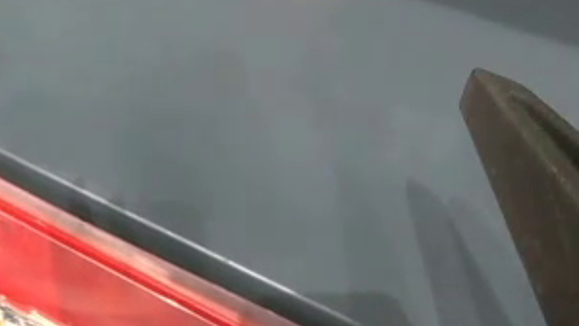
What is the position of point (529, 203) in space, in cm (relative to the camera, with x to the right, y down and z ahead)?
(3.7, 0.6, 10.9)

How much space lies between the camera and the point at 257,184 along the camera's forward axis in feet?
0.63

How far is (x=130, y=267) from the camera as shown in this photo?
0.542 ft

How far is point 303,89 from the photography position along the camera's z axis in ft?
0.71

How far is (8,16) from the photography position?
0.702 ft

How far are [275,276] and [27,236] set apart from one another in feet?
0.23

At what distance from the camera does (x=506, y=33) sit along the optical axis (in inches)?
9.65

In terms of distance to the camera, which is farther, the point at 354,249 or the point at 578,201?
the point at 354,249

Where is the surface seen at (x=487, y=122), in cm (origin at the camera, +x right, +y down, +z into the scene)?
(3.5, -0.8, 12.2)

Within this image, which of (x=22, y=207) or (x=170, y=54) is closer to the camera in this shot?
(x=22, y=207)

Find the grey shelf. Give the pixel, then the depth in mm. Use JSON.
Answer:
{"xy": [338, 49], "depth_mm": 229}

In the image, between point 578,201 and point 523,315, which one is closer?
point 578,201

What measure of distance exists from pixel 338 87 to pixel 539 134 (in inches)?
4.47

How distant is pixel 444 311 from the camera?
17.9 cm

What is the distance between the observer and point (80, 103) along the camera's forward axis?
0.644ft

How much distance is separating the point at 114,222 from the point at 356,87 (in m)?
0.10

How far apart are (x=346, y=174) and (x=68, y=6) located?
118 mm

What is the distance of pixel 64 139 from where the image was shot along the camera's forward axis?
187 mm
